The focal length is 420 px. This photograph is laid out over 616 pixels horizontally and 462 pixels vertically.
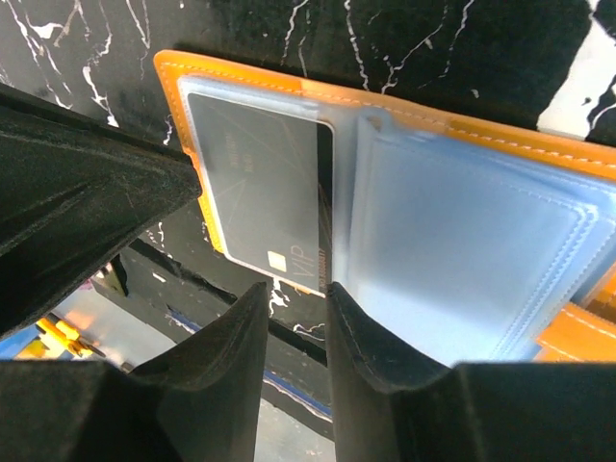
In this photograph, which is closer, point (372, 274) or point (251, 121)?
point (251, 121)

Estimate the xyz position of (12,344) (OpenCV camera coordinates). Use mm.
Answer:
(-491, 187, 673)

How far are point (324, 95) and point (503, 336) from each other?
0.311ft

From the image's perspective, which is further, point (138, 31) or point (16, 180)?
point (138, 31)

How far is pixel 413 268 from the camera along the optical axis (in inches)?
5.64

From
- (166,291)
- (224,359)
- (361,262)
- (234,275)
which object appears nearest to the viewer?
(224,359)

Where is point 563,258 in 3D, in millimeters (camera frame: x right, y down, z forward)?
(65, 7, 106)

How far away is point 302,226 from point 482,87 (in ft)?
0.265

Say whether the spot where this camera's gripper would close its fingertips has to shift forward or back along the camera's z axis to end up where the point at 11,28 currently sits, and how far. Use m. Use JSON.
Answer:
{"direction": "forward", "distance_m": 0.032}

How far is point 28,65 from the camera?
0.639ft

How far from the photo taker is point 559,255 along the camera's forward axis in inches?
4.21

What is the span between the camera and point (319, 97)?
0.400 ft

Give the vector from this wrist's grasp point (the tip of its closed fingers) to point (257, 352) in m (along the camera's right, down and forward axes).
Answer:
(-0.009, 0.012, -0.038)

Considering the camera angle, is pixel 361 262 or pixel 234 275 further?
pixel 234 275

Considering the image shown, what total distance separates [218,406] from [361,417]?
2.2cm

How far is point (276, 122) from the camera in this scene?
132 mm

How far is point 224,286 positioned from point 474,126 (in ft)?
0.604

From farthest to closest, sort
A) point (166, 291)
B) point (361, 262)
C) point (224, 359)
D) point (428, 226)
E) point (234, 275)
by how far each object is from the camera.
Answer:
point (166, 291)
point (234, 275)
point (361, 262)
point (428, 226)
point (224, 359)

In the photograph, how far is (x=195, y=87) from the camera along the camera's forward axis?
0.450 feet

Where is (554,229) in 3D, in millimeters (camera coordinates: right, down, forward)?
(62, 0, 105)

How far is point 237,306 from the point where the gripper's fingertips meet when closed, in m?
0.038

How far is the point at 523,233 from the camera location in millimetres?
110

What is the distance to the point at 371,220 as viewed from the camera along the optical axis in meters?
0.140

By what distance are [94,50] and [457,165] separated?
14.5cm

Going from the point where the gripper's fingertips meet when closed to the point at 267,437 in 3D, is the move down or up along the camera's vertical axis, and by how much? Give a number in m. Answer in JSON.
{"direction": "down", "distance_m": 0.208}

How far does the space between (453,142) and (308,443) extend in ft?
1.177

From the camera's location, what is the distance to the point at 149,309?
0.359 m
